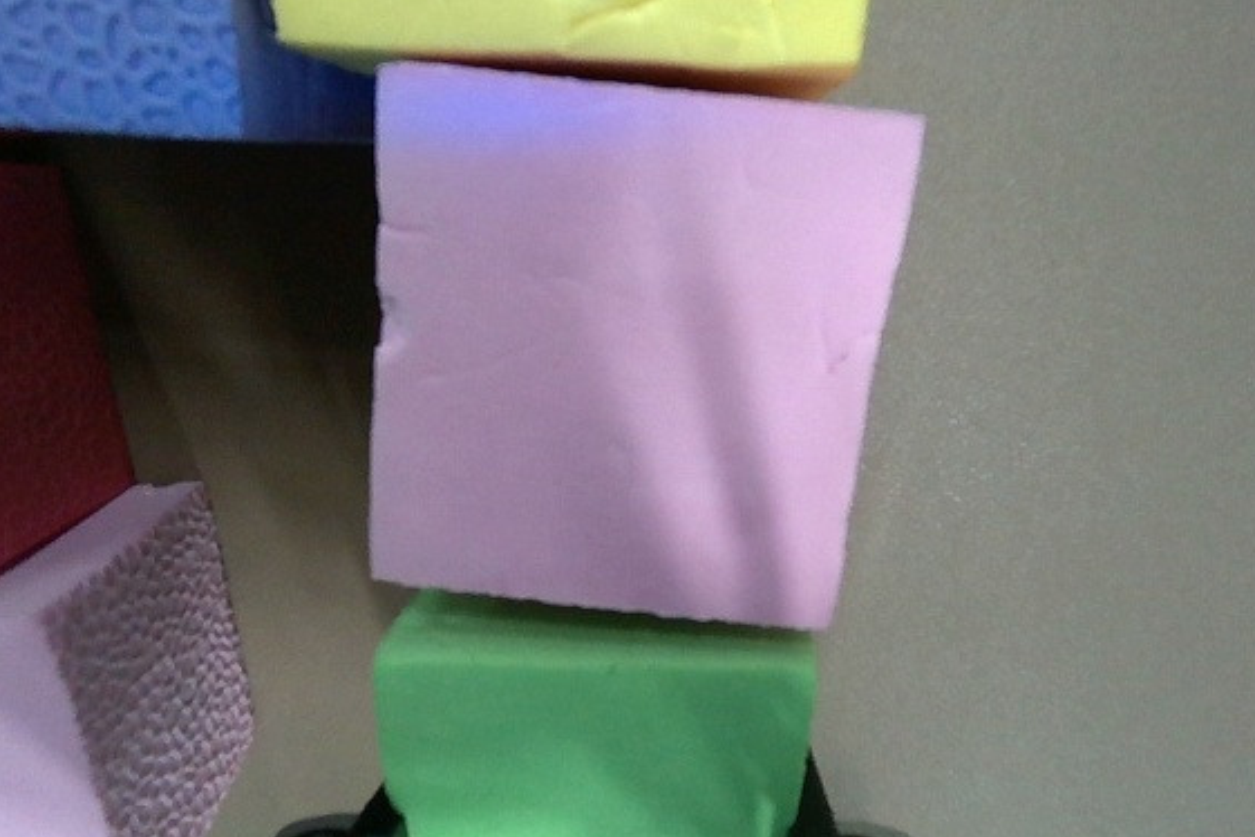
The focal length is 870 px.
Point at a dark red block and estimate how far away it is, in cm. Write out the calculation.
Position in the image: (10, 363)
Edges: (39, 166), (39, 547)
Span in pixels = 547 − 166 = 381 px
True span ≈ 6.5 cm
Depth = focal length × true span / span in pixels = 870 × 6.5 / 381 = 14.8 cm
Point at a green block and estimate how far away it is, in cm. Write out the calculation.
Position in the image: (596, 811)
Edges: (385, 786), (788, 830)
Span in pixels = √((788 − 385)² + (830 − 786)²) = 405 px
True span ≈ 5.6 cm
Depth = focal length × true span / span in pixels = 870 × 5.6 / 405 = 12.0 cm
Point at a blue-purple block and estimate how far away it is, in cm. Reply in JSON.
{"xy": [92, 27], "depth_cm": 9.0}
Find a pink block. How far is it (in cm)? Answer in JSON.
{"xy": [627, 363], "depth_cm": 10.0}
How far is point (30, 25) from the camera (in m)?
0.090
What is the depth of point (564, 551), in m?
0.108
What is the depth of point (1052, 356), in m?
0.154
